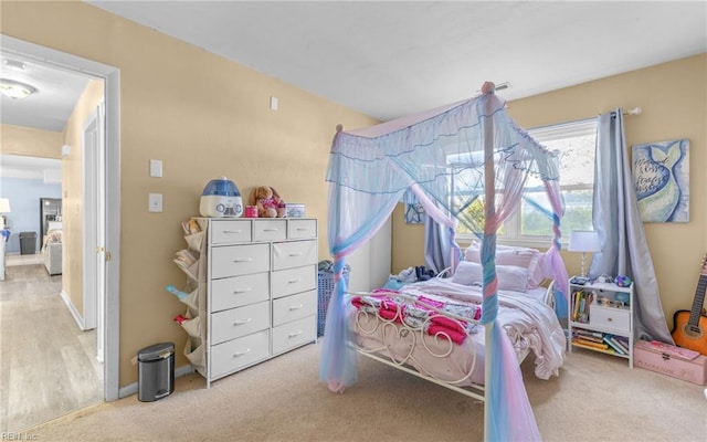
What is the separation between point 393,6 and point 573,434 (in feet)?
9.91

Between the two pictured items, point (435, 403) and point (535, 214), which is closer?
point (435, 403)

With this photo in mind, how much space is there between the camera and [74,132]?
13.4 ft

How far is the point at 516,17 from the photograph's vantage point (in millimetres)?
2266

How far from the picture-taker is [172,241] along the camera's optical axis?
8.52 feet

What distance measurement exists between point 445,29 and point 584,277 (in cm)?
274

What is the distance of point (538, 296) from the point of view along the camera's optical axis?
2.95m

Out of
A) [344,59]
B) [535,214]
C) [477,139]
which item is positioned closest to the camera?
[477,139]

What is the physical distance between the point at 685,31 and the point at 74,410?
537 cm

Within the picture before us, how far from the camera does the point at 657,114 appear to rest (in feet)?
9.80

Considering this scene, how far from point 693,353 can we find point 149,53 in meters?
5.08

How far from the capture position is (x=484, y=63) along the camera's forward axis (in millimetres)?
2928

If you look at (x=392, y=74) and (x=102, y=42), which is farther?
(x=392, y=74)

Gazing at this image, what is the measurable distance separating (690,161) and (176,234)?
4.63 meters

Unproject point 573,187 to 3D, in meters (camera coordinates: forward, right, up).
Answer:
(3.51, 2.49, 0.38)

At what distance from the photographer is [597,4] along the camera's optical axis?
2.15 metres

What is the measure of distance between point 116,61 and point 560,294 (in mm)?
4503

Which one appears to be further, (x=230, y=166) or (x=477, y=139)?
(x=230, y=166)

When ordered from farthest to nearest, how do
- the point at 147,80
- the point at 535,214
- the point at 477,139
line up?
the point at 535,214, the point at 147,80, the point at 477,139

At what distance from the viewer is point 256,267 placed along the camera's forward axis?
9.11ft

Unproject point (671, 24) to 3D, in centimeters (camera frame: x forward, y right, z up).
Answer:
(237, 242, 150)

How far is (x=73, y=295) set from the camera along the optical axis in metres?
4.12

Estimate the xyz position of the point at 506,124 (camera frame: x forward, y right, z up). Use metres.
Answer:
(1.96, 0.97, 0.61)
